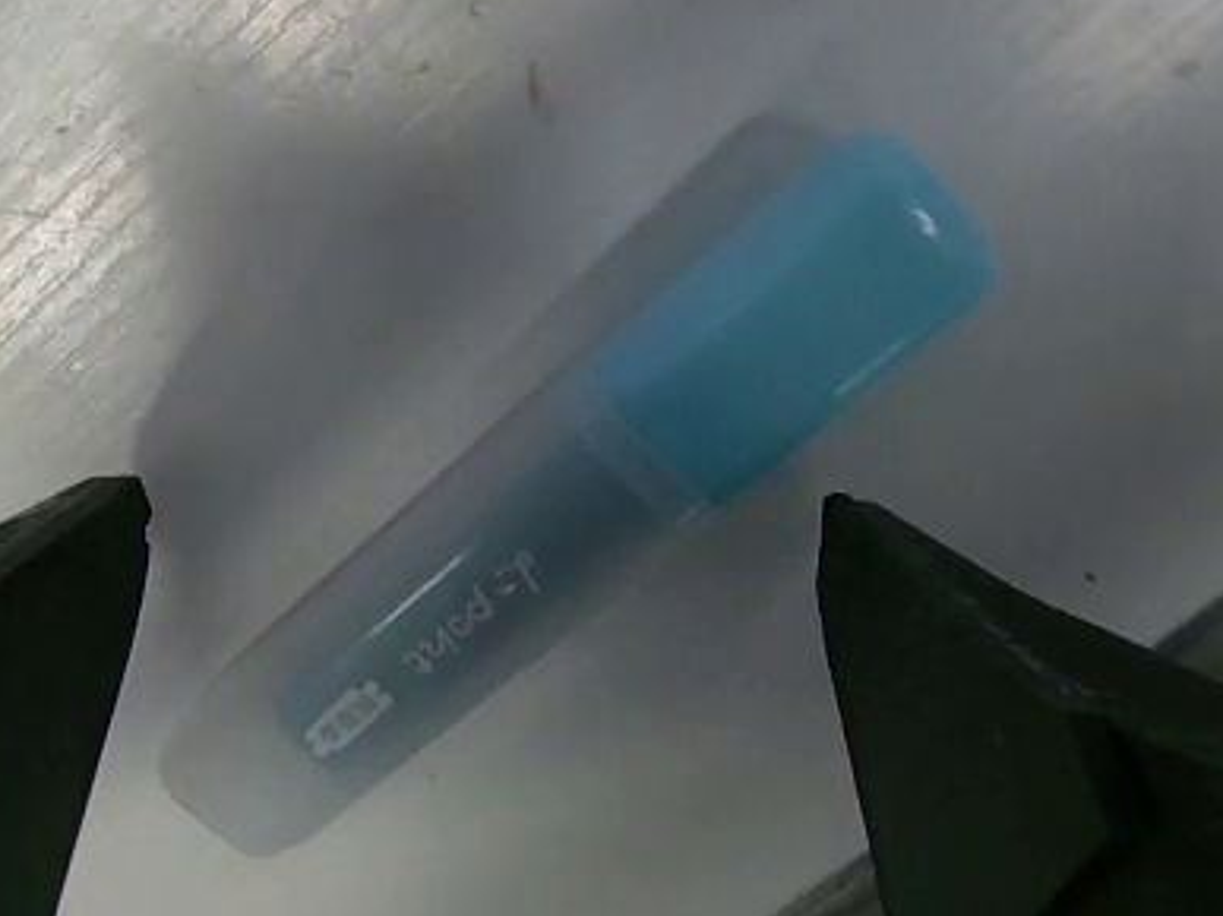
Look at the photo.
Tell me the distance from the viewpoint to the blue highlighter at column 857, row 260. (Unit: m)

It's roughly 0.130 m from the lens.

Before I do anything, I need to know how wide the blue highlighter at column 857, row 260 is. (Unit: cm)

Probably around 2.2 cm.

